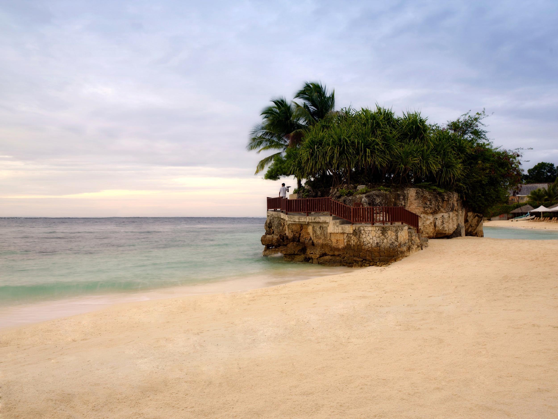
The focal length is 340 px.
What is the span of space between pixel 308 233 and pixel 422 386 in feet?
44.6

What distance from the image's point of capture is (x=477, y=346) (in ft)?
14.1

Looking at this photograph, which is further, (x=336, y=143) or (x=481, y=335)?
(x=336, y=143)

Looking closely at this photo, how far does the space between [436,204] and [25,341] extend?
56.0ft

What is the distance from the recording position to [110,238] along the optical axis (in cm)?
3809

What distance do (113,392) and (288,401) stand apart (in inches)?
75.0

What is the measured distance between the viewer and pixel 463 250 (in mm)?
12914

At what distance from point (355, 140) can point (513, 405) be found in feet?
49.7

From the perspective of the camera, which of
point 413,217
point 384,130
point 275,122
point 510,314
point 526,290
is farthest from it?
point 275,122

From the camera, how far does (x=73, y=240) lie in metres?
34.8

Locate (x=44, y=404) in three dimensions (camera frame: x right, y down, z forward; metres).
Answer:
(-2.39, 1.99, 3.44)

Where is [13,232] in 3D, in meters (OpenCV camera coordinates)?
(-37.43, 3.28, 47.47)

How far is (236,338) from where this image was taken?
5227mm

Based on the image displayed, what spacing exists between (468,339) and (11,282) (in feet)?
51.5

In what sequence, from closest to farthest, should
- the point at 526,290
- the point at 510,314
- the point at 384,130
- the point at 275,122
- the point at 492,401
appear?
1. the point at 492,401
2. the point at 510,314
3. the point at 526,290
4. the point at 384,130
5. the point at 275,122

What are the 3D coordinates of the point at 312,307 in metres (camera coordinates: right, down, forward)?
(0.66, 1.93, 6.65)

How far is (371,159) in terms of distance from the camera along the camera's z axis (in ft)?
55.8

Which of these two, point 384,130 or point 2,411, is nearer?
point 2,411

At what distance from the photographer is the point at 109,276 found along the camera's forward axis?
14.5 meters

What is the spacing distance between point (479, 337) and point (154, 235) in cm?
4414

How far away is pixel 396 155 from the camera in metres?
17.6

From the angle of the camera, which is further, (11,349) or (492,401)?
(11,349)

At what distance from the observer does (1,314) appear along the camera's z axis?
8.77 metres
